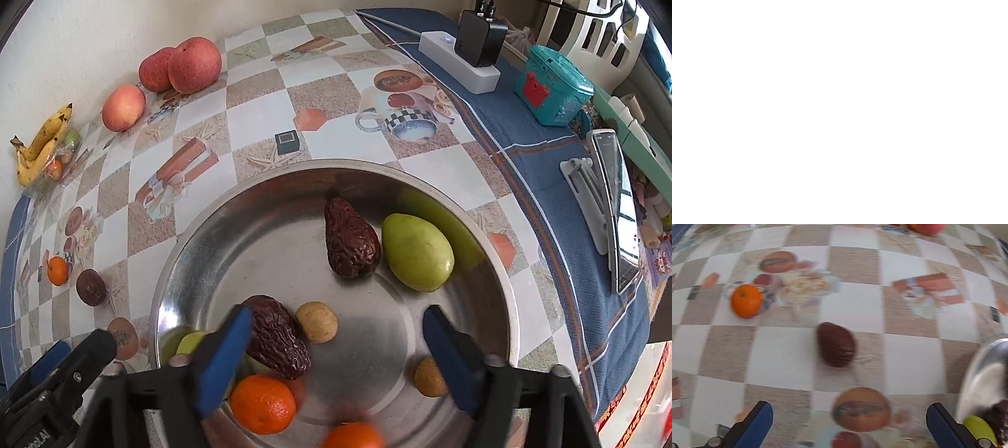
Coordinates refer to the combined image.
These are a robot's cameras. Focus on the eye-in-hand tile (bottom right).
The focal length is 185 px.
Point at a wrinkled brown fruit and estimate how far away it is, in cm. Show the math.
Pixel: (836, 344)
Endpoints: (836, 324), (836, 367)
Size in pixels = 367 - 324 = 43 px
Physical size ≈ 3.5 cm
Distance from the camera = focal length × physical size / size in pixels = 185 × 3.5 / 43 = 15.1 cm
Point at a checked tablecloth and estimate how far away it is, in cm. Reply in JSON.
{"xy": [791, 347], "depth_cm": 17.3}
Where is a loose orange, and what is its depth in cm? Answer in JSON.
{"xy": [746, 300], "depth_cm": 16.1}
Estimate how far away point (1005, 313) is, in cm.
21.5
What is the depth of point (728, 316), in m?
0.18
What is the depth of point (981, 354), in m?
0.15
